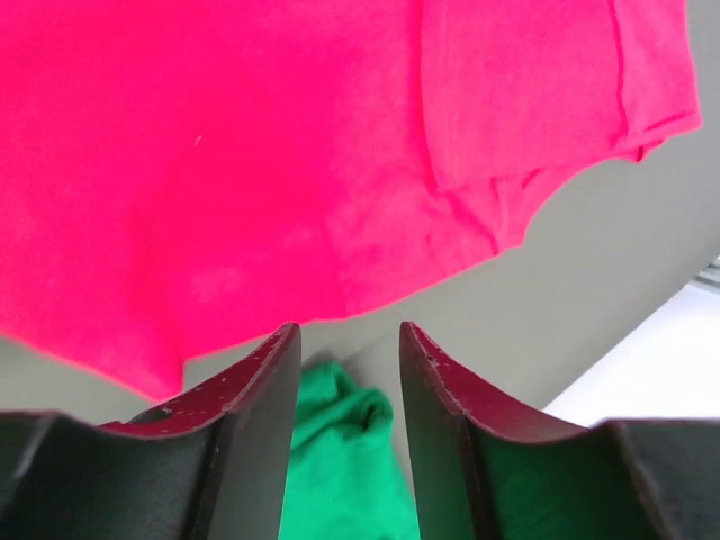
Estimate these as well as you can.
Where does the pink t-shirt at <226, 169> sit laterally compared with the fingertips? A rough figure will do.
0.06 metres to the left
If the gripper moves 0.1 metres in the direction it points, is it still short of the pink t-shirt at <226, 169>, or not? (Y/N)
N
